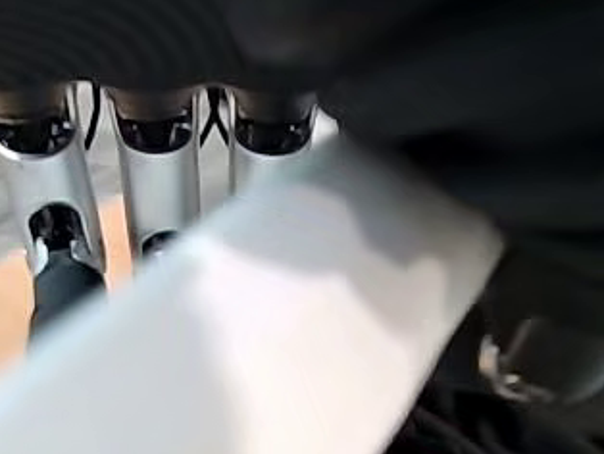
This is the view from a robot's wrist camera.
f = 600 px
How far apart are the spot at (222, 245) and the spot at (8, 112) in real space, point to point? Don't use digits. Six centimetres.
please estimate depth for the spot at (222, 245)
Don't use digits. Seven centimetres.
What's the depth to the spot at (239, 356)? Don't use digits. Six centimetres.
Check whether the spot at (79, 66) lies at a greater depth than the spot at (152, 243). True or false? False.
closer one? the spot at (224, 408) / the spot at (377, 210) The spot at (224, 408).
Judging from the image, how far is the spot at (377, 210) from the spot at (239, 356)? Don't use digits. Three centimetres.
